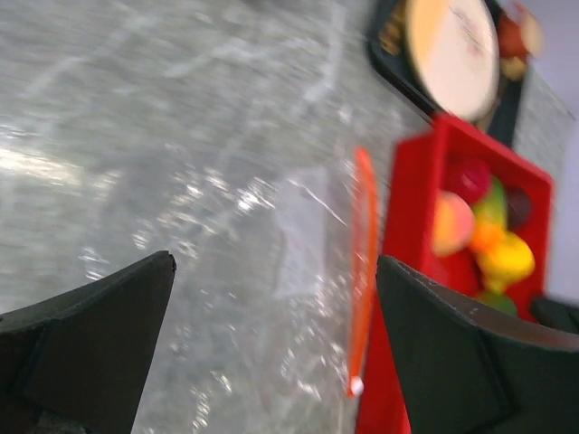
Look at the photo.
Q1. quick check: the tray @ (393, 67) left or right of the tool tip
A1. right

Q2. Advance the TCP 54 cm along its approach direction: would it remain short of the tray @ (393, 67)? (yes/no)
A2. no

